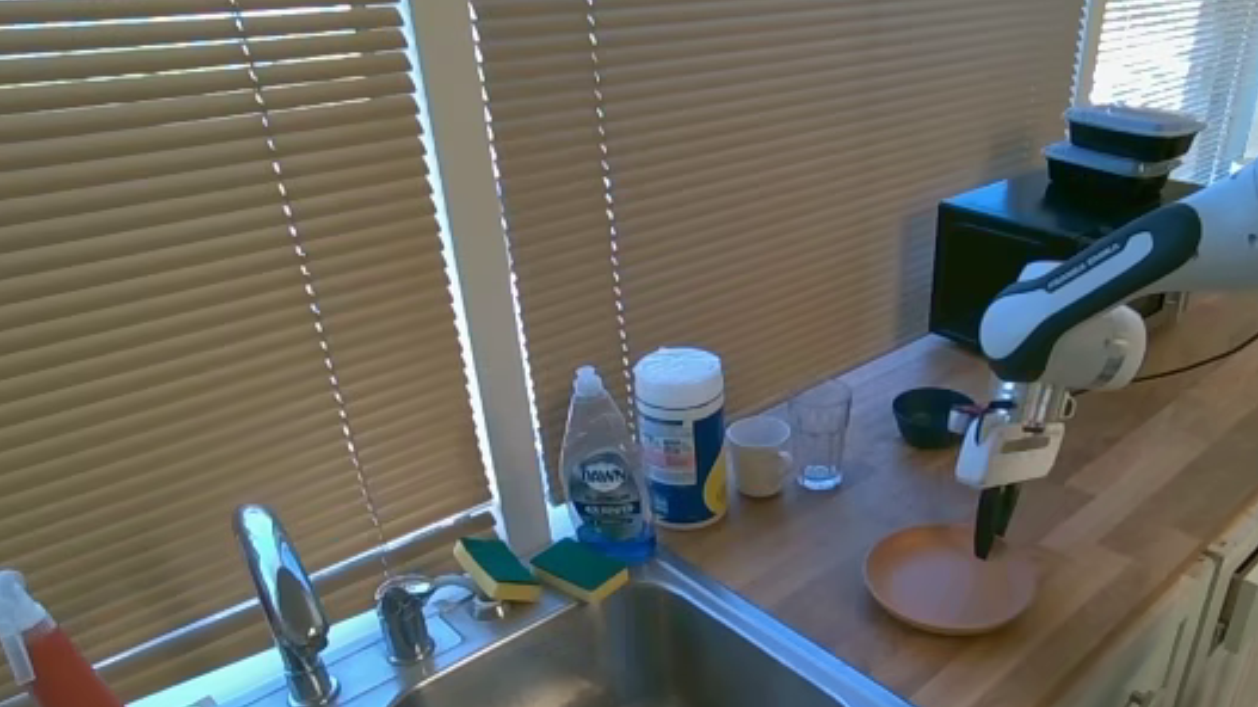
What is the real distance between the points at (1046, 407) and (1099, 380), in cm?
9.1
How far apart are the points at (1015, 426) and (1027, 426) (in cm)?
2.4
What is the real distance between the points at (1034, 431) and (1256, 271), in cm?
33.2
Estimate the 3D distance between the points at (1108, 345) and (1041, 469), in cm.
23.9
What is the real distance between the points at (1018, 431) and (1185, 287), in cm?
28.2
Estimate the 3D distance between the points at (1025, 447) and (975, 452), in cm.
10.0
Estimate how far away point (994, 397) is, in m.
1.089
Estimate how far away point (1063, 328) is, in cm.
90.7
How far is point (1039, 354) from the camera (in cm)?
93.3
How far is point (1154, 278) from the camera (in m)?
0.831
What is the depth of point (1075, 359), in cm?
95.4
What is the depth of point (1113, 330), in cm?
96.4
